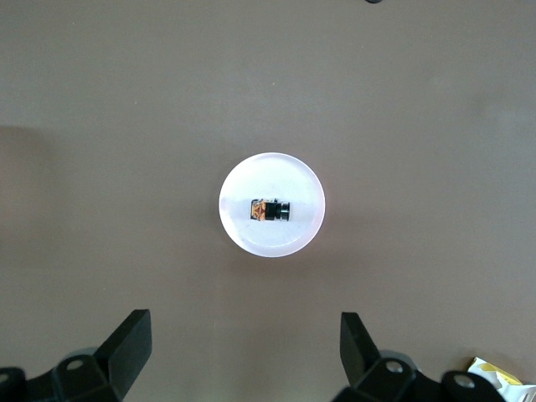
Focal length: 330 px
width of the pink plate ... 7.3 inches
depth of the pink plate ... 23.1 inches
